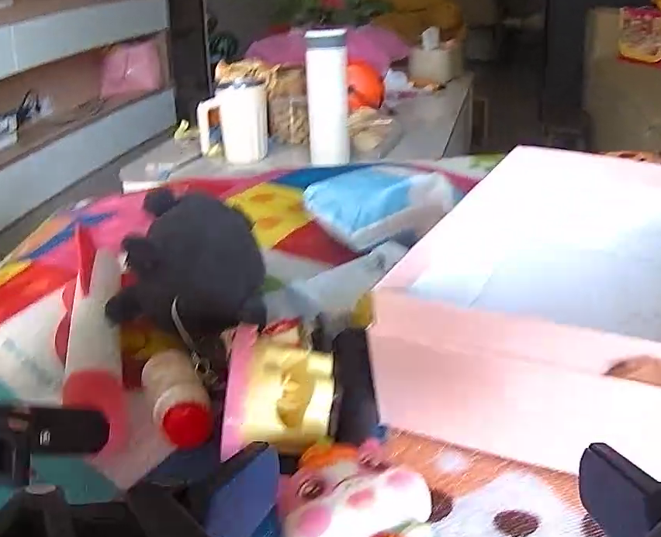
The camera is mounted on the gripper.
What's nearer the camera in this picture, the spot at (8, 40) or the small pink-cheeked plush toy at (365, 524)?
The small pink-cheeked plush toy at (365, 524)

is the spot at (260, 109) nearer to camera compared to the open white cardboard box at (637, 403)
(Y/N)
N

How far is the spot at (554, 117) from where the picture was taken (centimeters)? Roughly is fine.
245 centimeters

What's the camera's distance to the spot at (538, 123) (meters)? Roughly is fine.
2.59 meters

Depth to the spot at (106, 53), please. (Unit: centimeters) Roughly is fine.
264 centimeters

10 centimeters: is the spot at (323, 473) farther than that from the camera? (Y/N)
Y

